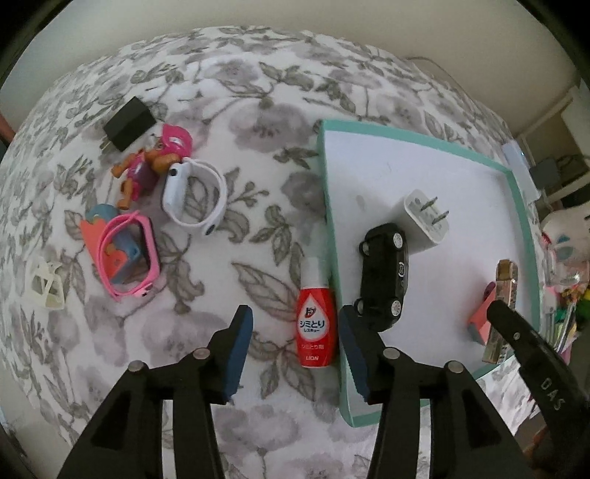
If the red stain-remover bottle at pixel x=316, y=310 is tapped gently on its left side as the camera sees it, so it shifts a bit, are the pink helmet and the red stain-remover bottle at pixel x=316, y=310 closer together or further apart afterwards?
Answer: further apart
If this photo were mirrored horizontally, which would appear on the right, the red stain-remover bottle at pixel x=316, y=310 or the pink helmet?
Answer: the pink helmet
